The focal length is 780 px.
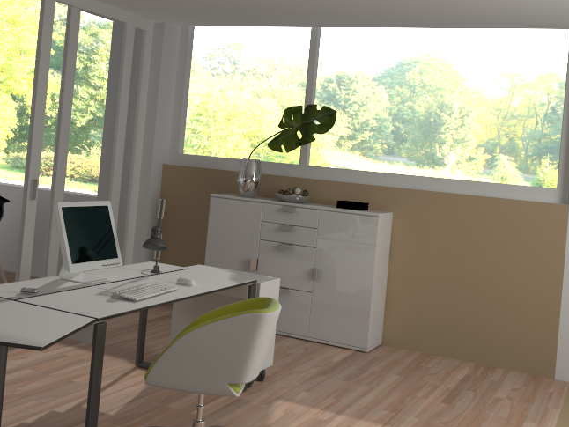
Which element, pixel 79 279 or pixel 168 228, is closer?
pixel 79 279

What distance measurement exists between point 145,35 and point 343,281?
2.92 metres

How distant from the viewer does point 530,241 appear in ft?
19.8

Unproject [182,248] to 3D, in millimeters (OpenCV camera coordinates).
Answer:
(-958, 328, 7305)

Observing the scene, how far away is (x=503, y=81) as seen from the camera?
20.3 ft

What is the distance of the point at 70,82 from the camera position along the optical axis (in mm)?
6142

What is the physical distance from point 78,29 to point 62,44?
9.0 inches

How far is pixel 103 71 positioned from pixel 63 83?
1.70 feet

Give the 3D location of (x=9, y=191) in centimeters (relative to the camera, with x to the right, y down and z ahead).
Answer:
(-294, -23, 816)

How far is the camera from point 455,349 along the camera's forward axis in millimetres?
6310

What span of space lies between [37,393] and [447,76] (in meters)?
3.96

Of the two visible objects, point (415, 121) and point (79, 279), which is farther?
point (415, 121)

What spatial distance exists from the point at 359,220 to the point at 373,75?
131 centimetres

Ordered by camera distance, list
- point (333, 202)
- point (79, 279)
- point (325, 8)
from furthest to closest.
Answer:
point (333, 202) > point (325, 8) > point (79, 279)

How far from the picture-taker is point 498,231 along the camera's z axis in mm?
6133

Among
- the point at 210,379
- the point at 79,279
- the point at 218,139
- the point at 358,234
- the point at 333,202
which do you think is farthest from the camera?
the point at 218,139

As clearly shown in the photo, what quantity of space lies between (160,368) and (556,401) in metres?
3.13

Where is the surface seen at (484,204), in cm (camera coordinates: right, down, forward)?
(156, -8, 617)

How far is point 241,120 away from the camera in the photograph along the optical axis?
7.13 metres

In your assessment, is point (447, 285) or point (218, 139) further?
point (218, 139)

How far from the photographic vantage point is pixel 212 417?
14.4 ft

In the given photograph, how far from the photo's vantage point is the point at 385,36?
21.5 feet

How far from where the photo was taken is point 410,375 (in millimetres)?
5704
